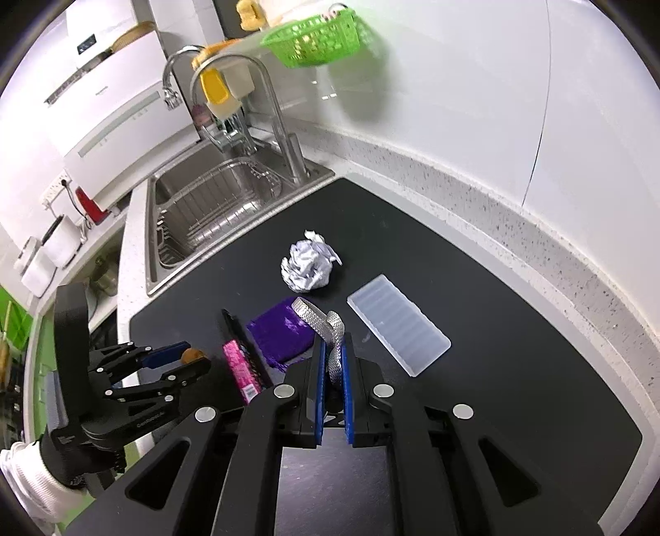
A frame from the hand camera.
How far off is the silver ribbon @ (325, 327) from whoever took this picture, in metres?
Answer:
0.116m.
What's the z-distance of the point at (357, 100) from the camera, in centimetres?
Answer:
34.0cm.
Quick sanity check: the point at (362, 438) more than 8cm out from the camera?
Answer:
No.
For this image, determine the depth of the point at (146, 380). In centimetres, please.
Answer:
25.6cm.
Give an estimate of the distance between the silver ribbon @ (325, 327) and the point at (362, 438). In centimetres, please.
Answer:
6.1cm.
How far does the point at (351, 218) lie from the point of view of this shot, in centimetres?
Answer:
35.6cm.
